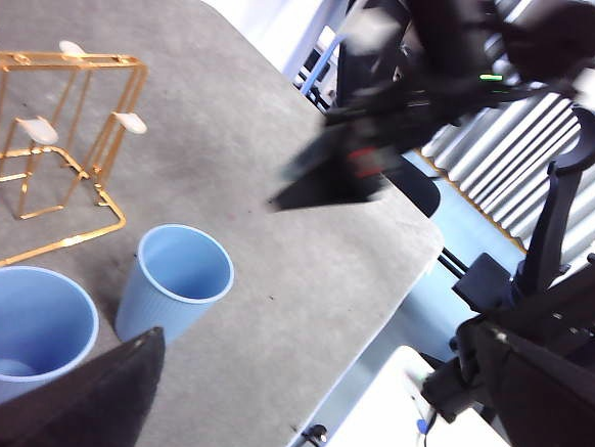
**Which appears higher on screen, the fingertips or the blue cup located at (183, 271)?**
the blue cup located at (183, 271)

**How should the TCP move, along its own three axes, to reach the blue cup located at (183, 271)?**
left: 13.1 centimetres; down: 10.6 centimetres; forward: 29.0 centimetres

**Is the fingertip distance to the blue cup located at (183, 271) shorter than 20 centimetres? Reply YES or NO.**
NO

